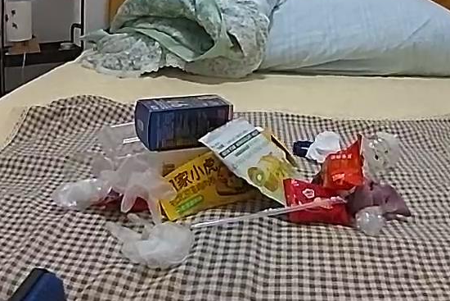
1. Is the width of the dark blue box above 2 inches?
Yes
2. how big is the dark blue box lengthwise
5.4 inches
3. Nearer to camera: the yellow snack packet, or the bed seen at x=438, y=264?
The bed
